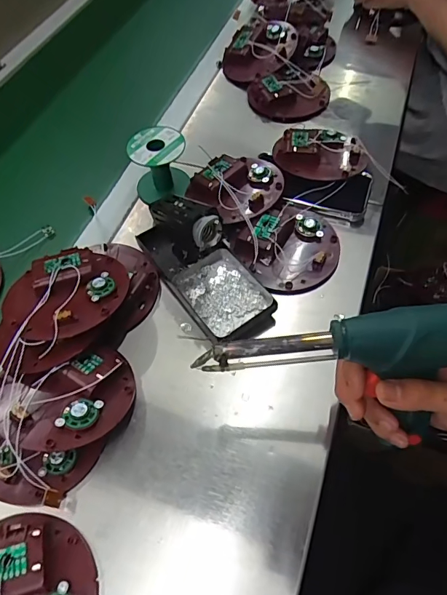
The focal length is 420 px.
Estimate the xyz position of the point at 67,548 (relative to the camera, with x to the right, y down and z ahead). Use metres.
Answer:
(-0.123, 0.198, 0.331)

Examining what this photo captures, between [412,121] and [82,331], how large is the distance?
0.720 metres

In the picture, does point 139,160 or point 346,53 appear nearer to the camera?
point 139,160

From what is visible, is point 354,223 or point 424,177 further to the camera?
point 424,177

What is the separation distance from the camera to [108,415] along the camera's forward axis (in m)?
0.369

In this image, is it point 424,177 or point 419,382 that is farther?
point 424,177

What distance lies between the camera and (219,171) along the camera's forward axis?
518mm

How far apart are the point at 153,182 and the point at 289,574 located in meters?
0.445

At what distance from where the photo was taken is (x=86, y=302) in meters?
0.401

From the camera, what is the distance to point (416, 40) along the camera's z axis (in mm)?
780

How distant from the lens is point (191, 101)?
71.3cm

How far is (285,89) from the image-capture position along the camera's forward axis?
0.615 m

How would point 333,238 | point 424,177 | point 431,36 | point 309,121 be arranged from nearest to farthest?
point 333,238
point 309,121
point 431,36
point 424,177

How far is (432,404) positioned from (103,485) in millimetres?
274

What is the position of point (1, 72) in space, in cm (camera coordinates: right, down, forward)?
(-38.2, -38.7, 72.2)

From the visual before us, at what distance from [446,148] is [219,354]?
70.2 cm

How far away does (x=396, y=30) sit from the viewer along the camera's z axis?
754mm

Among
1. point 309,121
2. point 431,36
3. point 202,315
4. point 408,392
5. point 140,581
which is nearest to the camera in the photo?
point 408,392

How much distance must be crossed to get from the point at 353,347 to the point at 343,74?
0.532m

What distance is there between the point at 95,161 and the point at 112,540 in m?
1.739

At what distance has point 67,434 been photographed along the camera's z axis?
1.145ft

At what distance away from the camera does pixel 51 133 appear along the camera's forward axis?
1.303m

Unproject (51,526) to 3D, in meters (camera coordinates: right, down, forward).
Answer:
(-0.139, 0.185, 0.339)
